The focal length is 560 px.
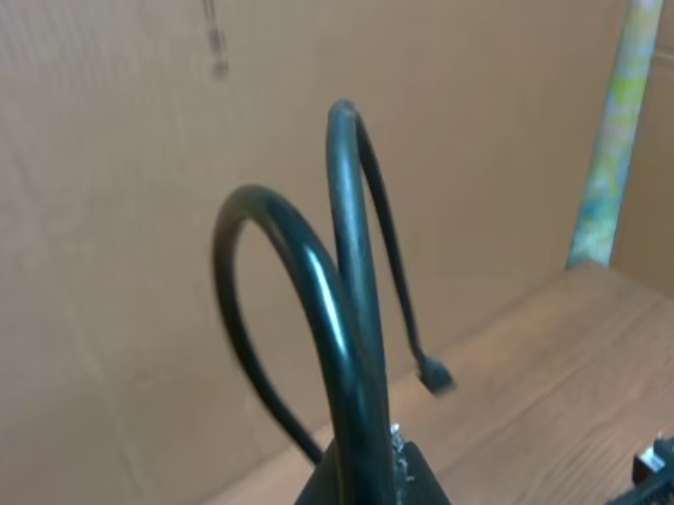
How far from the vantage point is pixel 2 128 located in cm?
43.2

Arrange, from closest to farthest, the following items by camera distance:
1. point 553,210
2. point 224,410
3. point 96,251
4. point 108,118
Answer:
point 108,118
point 96,251
point 224,410
point 553,210

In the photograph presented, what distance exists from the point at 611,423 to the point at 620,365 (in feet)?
0.40

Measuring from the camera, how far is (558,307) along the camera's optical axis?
0.96m

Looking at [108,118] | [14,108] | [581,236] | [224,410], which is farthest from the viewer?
[581,236]

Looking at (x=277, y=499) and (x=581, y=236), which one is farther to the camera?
(x=581, y=236)

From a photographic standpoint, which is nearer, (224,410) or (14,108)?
(14,108)

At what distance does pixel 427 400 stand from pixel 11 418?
1.733 ft

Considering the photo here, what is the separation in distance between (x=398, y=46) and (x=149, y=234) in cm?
32.4

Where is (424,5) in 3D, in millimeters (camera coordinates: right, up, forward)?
(95, 266, 598)

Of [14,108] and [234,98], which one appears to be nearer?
[14,108]

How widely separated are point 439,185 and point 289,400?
35.1cm

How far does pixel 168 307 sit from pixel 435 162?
1.217 ft

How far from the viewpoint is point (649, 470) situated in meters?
0.46

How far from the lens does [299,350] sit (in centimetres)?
72.0

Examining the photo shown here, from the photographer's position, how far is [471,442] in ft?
2.47

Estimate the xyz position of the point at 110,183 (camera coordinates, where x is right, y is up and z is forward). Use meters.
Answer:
(-0.192, 0.059, 0.493)

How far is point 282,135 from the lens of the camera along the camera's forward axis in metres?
0.57

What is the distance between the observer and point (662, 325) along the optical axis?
90.4cm

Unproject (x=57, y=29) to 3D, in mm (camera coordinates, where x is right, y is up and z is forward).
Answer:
(-202, 162, 424)

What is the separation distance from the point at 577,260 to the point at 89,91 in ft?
3.00

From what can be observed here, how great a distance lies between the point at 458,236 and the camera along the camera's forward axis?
80.6 centimetres

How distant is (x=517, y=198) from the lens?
0.85 metres
